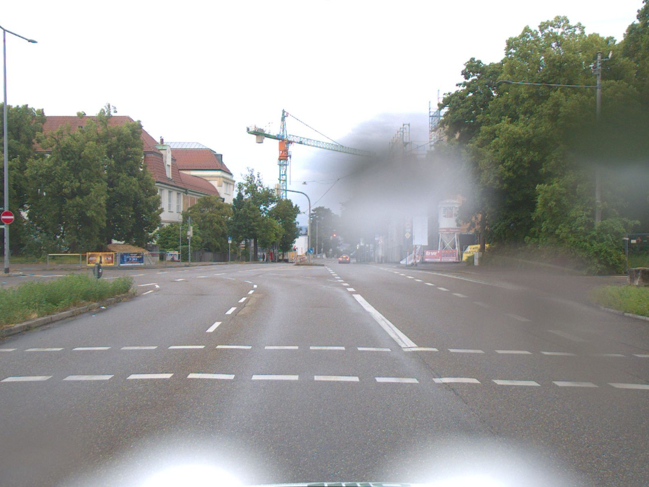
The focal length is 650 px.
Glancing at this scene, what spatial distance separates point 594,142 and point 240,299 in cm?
2599

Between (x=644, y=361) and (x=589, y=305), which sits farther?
(x=589, y=305)

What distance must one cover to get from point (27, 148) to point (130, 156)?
885 centimetres

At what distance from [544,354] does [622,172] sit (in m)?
34.2

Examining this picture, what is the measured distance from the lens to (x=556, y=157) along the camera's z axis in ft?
121

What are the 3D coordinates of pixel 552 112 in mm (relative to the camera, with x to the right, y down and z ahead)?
(12868, -7044, 36976)

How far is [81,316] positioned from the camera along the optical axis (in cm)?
1424

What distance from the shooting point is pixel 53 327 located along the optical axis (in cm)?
1239

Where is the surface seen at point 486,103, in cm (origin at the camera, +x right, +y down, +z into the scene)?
(1207, -990, 4864)

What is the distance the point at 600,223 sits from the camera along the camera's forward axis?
33363 mm

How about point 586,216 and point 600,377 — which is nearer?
point 600,377

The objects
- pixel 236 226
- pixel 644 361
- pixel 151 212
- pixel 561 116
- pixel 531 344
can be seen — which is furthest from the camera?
pixel 236 226

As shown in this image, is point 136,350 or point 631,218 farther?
point 631,218

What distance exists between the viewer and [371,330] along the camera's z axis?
11.9m

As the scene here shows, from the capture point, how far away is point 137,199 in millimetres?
59087

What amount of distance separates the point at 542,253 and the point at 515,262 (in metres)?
3.58

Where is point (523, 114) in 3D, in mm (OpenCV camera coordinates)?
(12166, -7497, 39913)

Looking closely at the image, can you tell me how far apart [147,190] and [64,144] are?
14458 millimetres

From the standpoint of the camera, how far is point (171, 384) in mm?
7068

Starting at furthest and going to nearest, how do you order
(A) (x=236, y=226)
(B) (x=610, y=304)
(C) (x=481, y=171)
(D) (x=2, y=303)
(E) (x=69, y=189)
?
(A) (x=236, y=226), (E) (x=69, y=189), (C) (x=481, y=171), (B) (x=610, y=304), (D) (x=2, y=303)

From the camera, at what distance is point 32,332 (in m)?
11.8

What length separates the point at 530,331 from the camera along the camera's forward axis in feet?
40.2

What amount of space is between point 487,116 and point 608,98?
7771 millimetres
